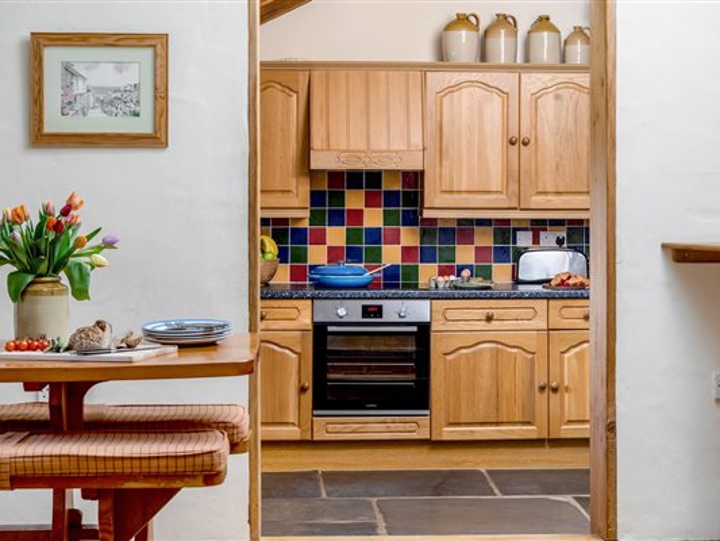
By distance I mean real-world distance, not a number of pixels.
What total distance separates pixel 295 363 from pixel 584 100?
1.97 metres

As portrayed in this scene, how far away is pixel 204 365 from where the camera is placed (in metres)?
2.35

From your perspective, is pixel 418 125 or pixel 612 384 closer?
pixel 612 384

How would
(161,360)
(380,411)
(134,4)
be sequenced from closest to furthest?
(161,360) < (134,4) < (380,411)

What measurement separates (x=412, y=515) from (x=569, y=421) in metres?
1.35

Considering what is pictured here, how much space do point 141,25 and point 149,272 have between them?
755 mm

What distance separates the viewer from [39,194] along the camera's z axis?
11.4 feet

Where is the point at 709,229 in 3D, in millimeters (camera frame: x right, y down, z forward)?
(1129, -133, 3659)

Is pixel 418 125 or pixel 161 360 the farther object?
pixel 418 125

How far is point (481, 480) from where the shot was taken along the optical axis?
16.5ft

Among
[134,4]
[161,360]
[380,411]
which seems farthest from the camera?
[380,411]

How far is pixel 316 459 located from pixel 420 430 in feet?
1.67

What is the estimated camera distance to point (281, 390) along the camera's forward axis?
5334 mm

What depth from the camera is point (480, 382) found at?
5.38 m

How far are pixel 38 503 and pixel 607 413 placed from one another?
1806mm

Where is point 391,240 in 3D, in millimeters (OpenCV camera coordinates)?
(167, -163, 6108)

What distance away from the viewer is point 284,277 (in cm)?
607

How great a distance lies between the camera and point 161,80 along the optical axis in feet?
11.4

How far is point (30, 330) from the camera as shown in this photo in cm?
270

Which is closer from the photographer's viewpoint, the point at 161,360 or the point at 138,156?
the point at 161,360

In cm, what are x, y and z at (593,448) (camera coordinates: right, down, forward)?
(77, 59, 375)

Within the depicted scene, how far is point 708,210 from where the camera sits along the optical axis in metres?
3.66

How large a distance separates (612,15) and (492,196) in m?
2.17
